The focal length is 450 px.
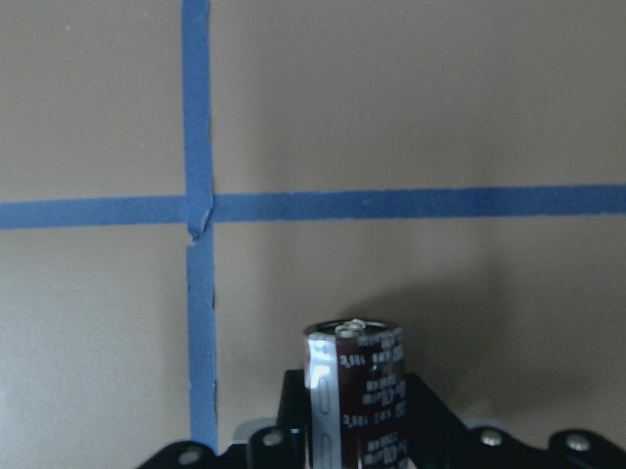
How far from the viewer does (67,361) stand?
0.546 ft

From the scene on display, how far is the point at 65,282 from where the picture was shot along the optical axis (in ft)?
0.546

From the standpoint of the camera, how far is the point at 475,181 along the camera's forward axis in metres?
0.150

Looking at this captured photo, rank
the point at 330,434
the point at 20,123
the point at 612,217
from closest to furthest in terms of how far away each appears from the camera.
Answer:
1. the point at 330,434
2. the point at 612,217
3. the point at 20,123

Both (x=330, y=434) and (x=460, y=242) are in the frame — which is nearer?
(x=330, y=434)

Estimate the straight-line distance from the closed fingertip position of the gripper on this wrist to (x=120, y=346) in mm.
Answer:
85

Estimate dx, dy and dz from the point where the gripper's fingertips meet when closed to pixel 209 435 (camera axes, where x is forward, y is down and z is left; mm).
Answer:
(0, 13, 50)

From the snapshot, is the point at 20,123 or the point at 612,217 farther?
the point at 20,123

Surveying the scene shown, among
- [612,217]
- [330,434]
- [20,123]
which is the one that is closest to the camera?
[330,434]

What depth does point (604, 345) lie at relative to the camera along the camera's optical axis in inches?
5.73

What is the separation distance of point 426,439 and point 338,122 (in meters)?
0.101

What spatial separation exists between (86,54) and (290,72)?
0.249 feet

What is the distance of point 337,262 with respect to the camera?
15.5cm

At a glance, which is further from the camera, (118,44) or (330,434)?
(118,44)

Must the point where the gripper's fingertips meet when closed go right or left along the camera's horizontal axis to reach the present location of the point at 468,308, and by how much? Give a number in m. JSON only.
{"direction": "right", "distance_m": 0.038}

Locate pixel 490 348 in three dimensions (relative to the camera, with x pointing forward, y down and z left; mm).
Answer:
(150, 38, -57)

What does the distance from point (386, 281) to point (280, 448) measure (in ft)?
0.216

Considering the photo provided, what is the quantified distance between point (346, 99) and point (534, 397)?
117mm

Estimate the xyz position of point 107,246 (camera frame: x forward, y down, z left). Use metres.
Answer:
(0.164, 0.005, 0.076)

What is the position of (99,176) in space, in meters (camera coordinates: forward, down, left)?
(0.165, -0.021, 0.079)

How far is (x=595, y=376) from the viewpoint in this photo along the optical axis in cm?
14.6

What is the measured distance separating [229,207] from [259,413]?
2.88 inches

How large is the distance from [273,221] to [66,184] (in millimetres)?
79

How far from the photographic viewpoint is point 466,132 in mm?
150

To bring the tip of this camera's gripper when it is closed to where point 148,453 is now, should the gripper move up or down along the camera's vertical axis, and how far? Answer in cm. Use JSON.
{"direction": "down", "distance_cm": 2.1}

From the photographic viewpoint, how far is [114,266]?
0.539 feet

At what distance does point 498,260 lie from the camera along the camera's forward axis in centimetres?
14.9
